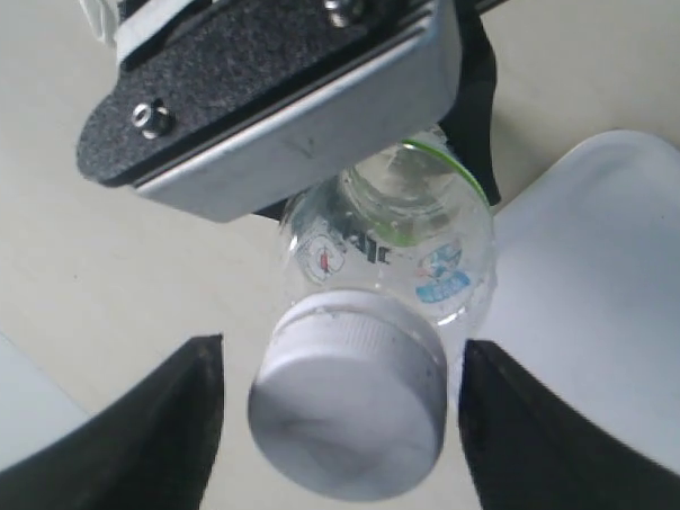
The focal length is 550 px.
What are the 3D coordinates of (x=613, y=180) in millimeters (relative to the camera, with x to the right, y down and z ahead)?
(139, -38, 284)

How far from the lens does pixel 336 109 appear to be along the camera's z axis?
4.29 inches

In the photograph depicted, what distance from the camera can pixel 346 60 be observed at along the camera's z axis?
0.103 meters

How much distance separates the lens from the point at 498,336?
0.345 m

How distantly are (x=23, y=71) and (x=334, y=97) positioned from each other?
44.2 centimetres

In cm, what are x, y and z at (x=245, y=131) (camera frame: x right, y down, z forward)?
(-1.9, -2.5, 11.3)

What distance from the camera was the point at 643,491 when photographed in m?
0.067

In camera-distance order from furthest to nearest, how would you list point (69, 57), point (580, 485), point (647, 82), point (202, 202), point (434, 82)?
1. point (69, 57)
2. point (647, 82)
3. point (202, 202)
4. point (434, 82)
5. point (580, 485)

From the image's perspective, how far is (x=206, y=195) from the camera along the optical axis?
12.8 cm

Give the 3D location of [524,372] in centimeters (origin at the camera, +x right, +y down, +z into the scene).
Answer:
(3.3, 2.1, 10.0)

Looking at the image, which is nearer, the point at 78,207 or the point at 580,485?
the point at 580,485

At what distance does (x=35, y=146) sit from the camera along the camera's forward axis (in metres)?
0.472

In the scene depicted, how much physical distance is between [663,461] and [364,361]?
0.302 meters

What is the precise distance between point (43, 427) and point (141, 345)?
0.215m

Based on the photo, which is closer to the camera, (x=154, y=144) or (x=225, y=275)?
(x=154, y=144)

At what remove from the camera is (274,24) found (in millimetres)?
109

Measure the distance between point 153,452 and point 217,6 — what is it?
0.298 ft

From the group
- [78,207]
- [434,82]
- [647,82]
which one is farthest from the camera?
[78,207]

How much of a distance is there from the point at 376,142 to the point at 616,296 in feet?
0.775

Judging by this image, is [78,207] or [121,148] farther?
[78,207]

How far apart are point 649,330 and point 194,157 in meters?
0.278

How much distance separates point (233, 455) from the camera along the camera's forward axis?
50.3 cm

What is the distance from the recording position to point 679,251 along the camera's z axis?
0.926 ft
